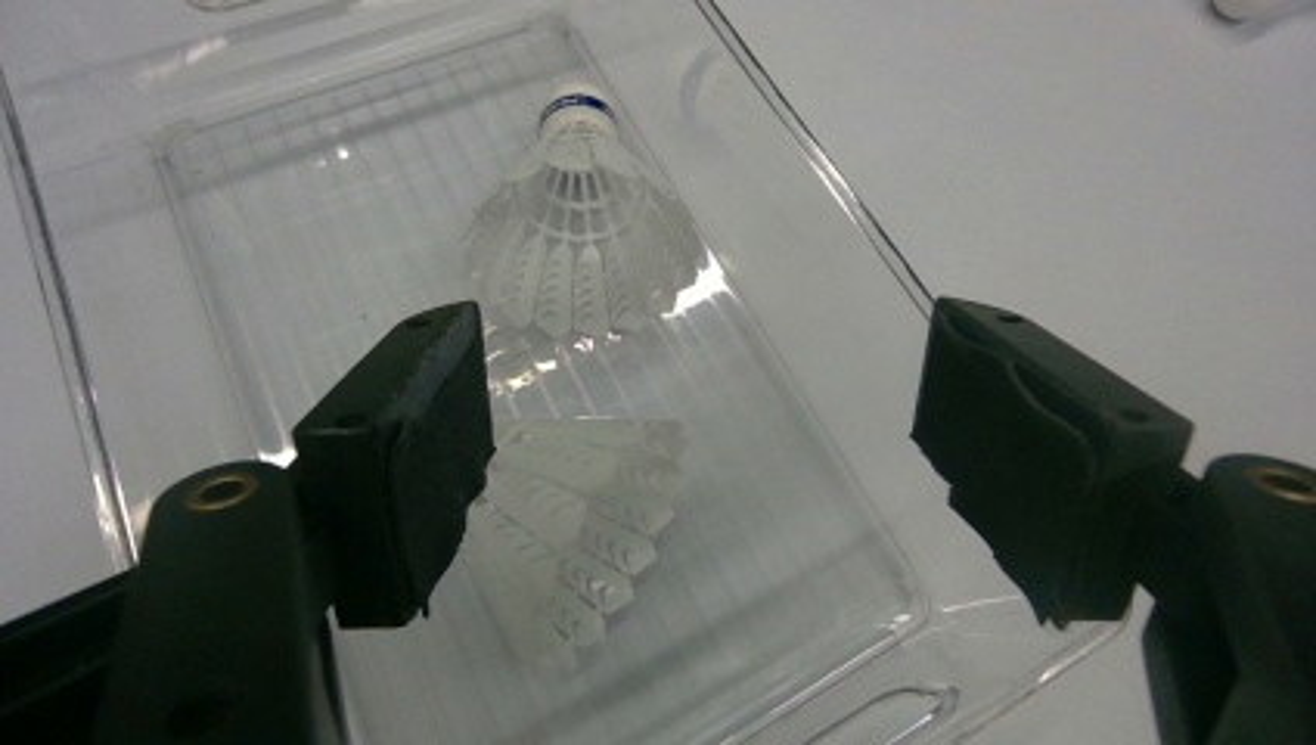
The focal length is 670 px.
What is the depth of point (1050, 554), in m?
0.082
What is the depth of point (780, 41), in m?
0.270
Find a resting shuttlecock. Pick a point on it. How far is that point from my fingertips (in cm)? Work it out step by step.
Where the fingertips would meet: pixel (719, 411), depth: about 11.2 cm
Resting shuttlecock: pixel (588, 256), depth: about 21.9 cm
Forward = object depth - fingertip depth = 21.9 - 11.2 = 10.7 cm
Right of the fingertips: about -3.3 cm
Down from the fingertips: about -4.4 cm
Total distance = sqrt(forward^2 + right^2 + down^2) = sqrt(10.7^2 + (-3.3)^2 + (-4.4)^2) = 12.0 cm
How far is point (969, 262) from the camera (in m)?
0.238
